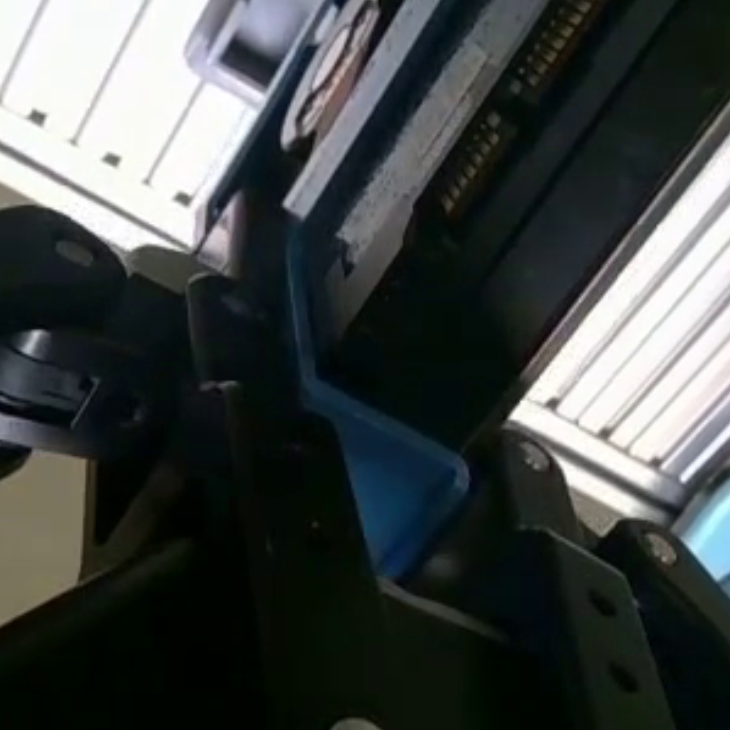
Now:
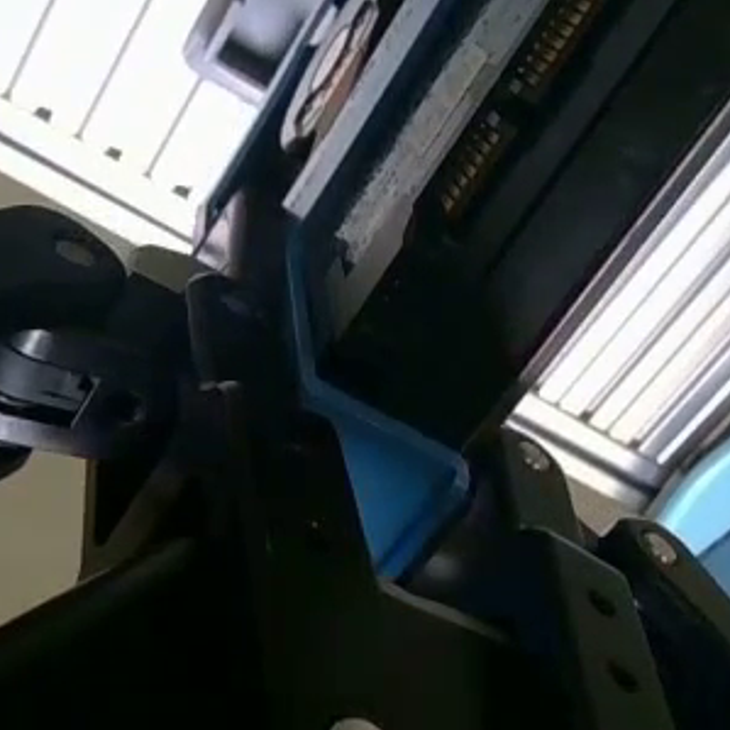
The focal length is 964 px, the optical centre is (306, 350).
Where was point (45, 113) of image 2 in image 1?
[39, 117]
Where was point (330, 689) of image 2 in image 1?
on the gripper
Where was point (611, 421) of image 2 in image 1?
[631, 438]
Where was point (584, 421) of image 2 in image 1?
[603, 438]
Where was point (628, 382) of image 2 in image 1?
[650, 399]
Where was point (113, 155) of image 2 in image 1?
[111, 160]
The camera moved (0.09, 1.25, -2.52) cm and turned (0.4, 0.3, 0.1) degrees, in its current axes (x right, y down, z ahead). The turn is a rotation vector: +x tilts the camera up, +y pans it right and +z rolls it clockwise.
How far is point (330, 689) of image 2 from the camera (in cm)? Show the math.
Same point in image 1: it moves with the camera, so can't triangulate
Depth by eye: about 6.7 cm
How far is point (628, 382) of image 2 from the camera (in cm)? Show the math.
Same point in image 1: (650, 399)
Lens distortion: small
Corrected for the turn = (650, 399) rotated by (-0.4, -0.3, -0.1) degrees = (645, 405)
Shift in y = 405 - 382 = 23 px
Pixels from centre = 405 - 350 = 55 px
Depth = (focal length * move down - pixels from centre * move ahead) / shift = (964 * 1.25 - 55 * (-2.52)) / 23 = (1205 - (-138.6)) / 23 = 1343.6 / 23 = 58.4 cm
